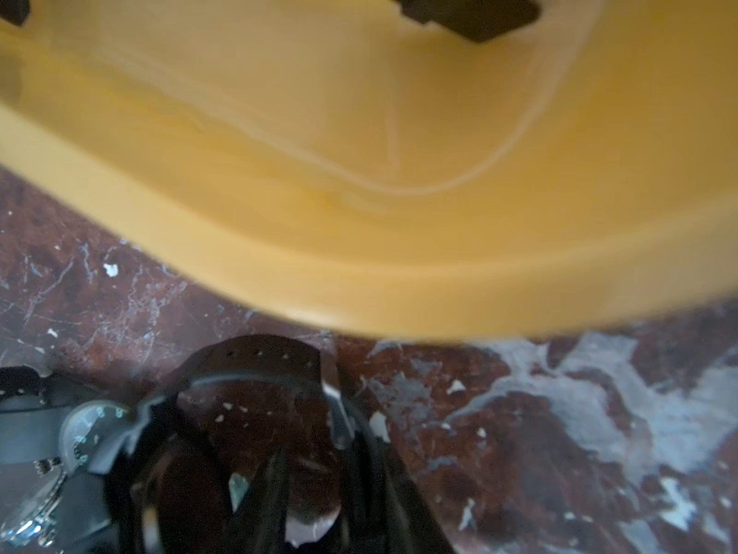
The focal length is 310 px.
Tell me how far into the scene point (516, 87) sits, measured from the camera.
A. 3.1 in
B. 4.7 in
A
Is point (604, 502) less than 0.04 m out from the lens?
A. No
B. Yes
A
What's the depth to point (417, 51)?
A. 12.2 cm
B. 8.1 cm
B
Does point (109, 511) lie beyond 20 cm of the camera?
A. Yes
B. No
B
